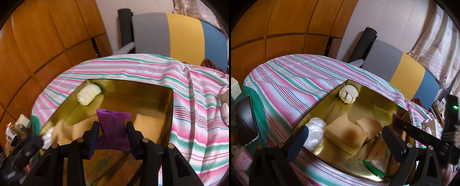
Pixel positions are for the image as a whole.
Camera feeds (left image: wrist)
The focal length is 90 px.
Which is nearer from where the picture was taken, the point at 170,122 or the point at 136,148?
the point at 136,148

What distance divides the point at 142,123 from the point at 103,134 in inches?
2.94

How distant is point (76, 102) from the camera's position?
282 millimetres

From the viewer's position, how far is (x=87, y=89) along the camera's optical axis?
0.268 metres

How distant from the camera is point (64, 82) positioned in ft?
1.585

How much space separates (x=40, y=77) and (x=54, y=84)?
7.41 inches

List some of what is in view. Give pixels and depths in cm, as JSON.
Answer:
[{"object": "cream wrapped bun", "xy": [89, 94], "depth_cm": 25.6}, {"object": "purple packet", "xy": [113, 123], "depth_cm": 11.7}, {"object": "gold tin", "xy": [129, 88], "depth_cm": 23.6}]

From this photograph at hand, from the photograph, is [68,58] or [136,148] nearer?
[136,148]

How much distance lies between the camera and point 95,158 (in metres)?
0.127

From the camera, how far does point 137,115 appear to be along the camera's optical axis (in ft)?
0.520

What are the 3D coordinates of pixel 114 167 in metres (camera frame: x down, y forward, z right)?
(0.111, 0.113, 0.004)

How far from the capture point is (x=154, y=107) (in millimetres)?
201

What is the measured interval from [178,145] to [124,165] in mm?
105

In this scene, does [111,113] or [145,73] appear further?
[145,73]

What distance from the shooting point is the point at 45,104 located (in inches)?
14.27

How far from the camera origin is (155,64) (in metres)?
0.323

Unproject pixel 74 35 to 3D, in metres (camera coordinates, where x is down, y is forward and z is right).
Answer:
(-0.677, 0.673, -0.397)

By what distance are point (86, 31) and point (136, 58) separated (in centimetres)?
83.4
